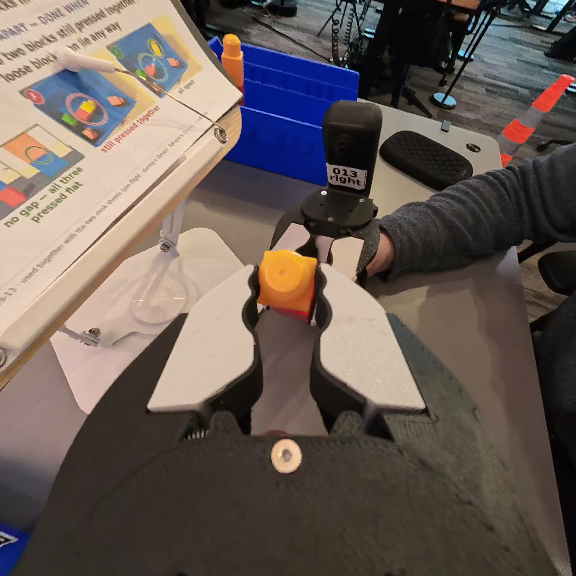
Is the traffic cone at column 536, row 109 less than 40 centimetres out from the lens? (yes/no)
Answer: No.
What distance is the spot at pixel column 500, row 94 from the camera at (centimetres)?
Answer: 252.4
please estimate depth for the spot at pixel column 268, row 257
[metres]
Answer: 0.122
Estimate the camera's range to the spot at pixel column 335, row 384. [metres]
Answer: 0.067
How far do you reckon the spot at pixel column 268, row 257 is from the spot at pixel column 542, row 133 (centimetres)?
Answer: 346.9
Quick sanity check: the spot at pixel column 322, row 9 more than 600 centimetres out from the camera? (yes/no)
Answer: No.
